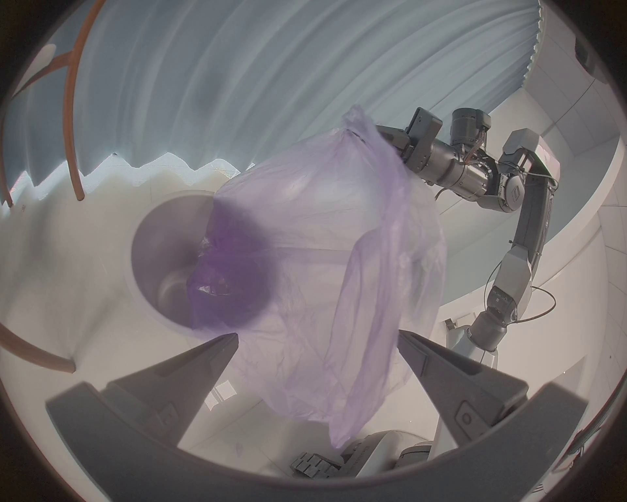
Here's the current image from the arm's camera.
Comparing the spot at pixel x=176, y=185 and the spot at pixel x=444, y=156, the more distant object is the spot at pixel x=176, y=185.
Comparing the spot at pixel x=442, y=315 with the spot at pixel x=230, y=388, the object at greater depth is the spot at pixel x=442, y=315.
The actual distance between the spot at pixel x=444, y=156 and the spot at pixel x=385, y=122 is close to 84.3 cm.
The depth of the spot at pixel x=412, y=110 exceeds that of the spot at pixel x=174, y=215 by 47.1 cm.
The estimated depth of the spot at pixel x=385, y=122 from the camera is 73.6 cm.
